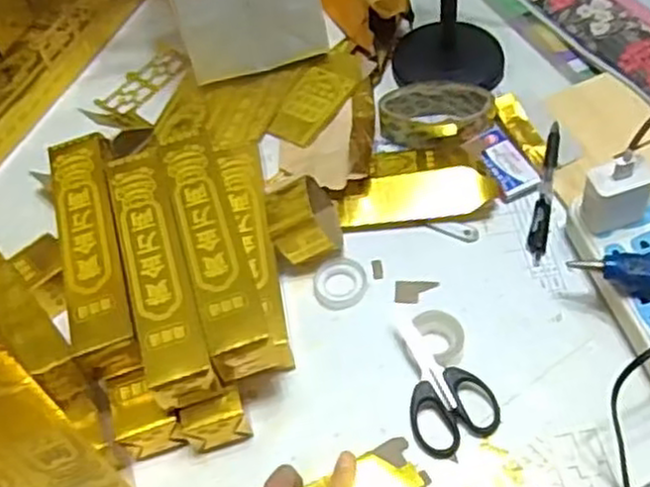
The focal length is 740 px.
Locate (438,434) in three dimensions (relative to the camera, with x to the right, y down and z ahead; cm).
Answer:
(7.9, 13.3, 51.2)

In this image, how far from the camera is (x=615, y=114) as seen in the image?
65.1 cm

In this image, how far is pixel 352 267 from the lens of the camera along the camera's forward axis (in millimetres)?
598

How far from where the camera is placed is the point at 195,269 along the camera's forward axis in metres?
0.524

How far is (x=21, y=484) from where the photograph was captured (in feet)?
1.488

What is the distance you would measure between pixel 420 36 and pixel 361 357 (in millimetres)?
357

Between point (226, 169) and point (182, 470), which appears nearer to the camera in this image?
point (182, 470)

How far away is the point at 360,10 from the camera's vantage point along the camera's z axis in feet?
2.431

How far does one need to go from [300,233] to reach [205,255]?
0.275ft

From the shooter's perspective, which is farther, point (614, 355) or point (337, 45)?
point (337, 45)

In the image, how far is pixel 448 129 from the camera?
0.645 m

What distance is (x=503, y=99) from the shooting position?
674 mm

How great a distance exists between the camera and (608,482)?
1.584 feet

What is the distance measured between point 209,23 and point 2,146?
23.2cm

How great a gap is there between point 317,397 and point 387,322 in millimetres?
80

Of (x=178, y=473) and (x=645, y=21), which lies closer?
(x=178, y=473)

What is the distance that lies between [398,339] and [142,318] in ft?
0.625

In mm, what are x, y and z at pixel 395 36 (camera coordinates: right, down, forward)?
(74, -215, 764)

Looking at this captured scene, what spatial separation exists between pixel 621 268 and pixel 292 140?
0.324m

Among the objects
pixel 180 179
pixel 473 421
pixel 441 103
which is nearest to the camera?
pixel 473 421

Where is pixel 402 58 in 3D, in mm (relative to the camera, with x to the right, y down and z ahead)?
(78, -185, 736)

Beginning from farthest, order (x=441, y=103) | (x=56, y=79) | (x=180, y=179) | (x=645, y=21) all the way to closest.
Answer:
(x=645, y=21) → (x=56, y=79) → (x=441, y=103) → (x=180, y=179)

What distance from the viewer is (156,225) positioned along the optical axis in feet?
1.799
